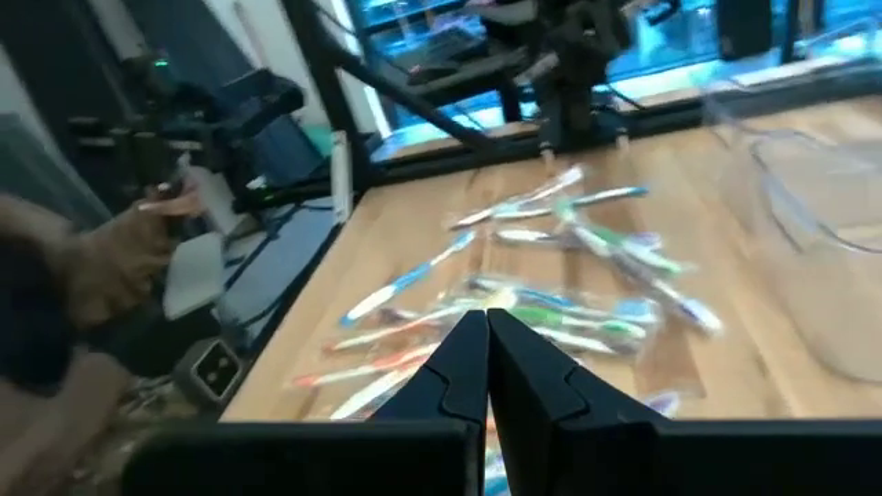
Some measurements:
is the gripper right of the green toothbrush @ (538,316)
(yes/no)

no

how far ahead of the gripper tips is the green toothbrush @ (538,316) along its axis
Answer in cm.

25

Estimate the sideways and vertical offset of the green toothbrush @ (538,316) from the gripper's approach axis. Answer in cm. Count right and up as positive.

7, -14

